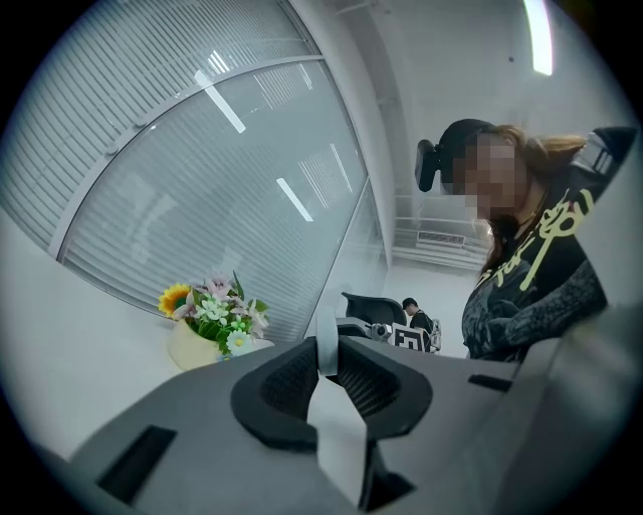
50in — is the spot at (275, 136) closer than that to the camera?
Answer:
yes
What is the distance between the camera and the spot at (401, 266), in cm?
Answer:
278.8cm
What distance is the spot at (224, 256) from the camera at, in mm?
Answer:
460mm
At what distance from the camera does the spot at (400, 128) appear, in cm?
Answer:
140.0cm
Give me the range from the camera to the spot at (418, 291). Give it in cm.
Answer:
243.4cm
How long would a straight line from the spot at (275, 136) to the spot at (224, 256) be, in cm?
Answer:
51.4cm
